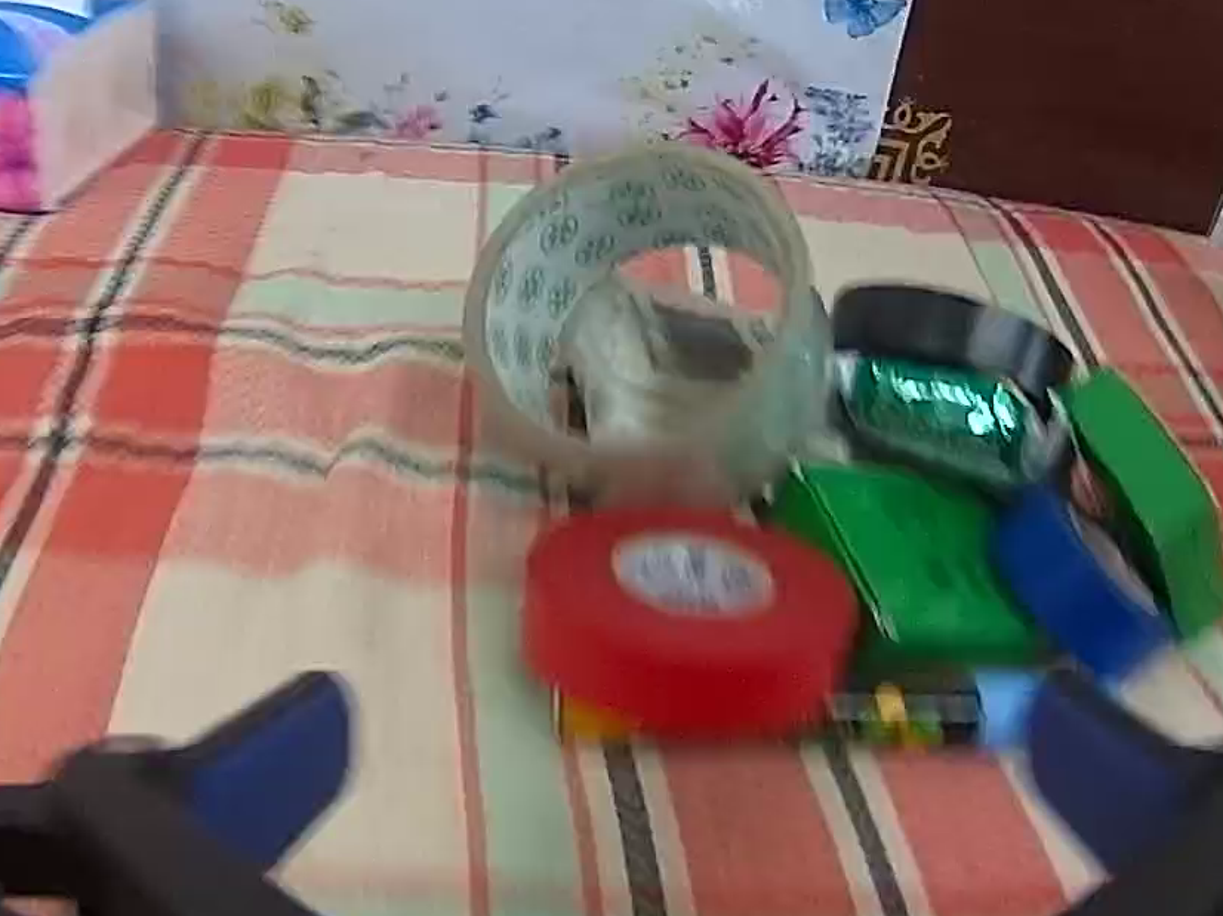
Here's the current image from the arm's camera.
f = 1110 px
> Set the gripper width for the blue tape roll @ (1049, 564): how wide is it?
2.3 centimetres
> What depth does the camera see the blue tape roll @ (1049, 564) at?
26.4 centimetres
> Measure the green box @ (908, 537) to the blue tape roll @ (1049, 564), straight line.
3.7 centimetres
